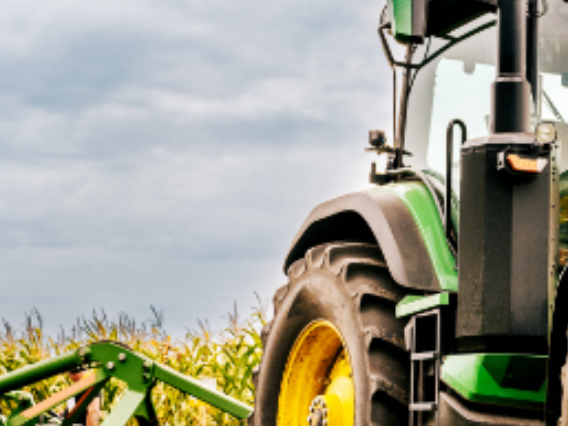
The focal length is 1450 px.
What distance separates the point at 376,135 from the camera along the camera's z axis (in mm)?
7425

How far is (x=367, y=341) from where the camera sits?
21.6 feet

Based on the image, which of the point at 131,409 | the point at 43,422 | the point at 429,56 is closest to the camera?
the point at 429,56

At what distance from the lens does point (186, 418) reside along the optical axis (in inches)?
514

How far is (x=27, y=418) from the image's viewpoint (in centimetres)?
892

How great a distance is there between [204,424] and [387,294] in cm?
630

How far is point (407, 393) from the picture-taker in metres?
6.50

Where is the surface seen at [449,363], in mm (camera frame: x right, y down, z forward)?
(672, 613, 5877)

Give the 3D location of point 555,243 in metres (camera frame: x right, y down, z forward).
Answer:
(1.05, 0.12, 5.55)

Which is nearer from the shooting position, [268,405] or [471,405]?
[471,405]

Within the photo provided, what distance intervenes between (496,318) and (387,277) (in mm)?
1427

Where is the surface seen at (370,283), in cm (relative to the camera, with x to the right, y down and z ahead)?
(41, 33, 683)

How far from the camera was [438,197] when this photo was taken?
267 inches

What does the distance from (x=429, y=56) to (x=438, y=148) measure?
53 centimetres

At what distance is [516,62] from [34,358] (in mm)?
10946

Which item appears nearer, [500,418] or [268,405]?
[500,418]

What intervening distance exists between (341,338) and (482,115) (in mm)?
1292

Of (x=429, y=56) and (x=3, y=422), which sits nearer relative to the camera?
(x=429, y=56)

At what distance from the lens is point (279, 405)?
25.5 feet

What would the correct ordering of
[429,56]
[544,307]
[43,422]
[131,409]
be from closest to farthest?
1. [544,307]
2. [429,56]
3. [131,409]
4. [43,422]

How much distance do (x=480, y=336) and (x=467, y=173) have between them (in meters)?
0.64

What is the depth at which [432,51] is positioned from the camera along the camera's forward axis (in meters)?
7.15

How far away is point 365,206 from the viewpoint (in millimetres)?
6957
